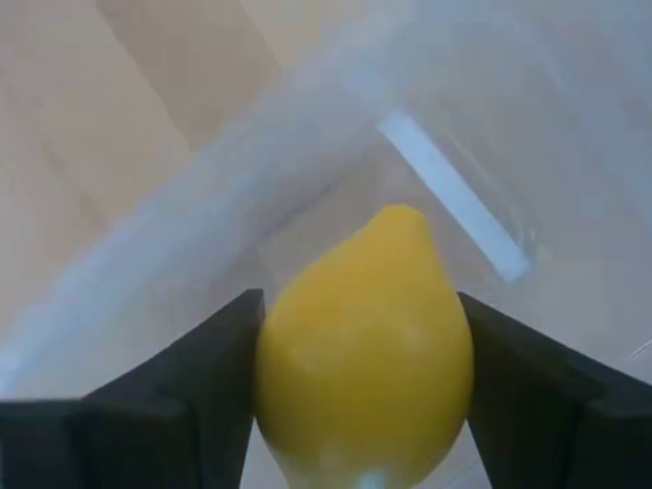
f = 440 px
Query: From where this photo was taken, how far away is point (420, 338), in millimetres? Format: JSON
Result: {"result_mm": 79}
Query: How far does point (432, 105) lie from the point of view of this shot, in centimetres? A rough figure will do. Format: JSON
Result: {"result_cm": 16}
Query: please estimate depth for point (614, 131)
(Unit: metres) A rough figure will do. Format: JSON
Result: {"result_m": 0.16}
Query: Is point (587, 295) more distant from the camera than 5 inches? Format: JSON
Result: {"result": true}
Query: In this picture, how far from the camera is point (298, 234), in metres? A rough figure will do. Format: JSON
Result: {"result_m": 0.17}
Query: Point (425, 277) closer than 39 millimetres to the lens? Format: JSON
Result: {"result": false}
